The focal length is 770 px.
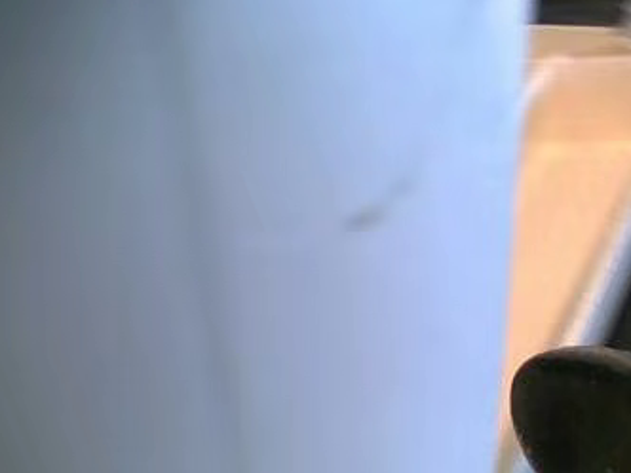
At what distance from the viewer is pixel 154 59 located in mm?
75

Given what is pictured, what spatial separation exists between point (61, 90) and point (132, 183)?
0.036 ft

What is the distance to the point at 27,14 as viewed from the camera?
0.229ft

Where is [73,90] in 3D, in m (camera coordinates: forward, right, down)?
(0.072, -0.023, -0.014)

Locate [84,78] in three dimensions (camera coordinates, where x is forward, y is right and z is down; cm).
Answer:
(7.2, -2.2, -1.5)

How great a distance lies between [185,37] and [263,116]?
0.038ft

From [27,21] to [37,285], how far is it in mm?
25

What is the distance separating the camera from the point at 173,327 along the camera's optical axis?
0.258ft

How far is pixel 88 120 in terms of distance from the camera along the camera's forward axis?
74 mm

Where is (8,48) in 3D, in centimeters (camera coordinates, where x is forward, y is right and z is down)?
(7.0, -2.8, -1.7)

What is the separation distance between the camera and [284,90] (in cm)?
6.9

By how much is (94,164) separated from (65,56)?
0.010m

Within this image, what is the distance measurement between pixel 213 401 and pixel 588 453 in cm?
4.2

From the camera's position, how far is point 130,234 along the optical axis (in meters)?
0.076

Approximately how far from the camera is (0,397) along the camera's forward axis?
0.073 meters

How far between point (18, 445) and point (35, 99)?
34 mm

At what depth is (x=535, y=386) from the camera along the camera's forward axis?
0.333ft

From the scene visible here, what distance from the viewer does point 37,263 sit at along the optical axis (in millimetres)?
73
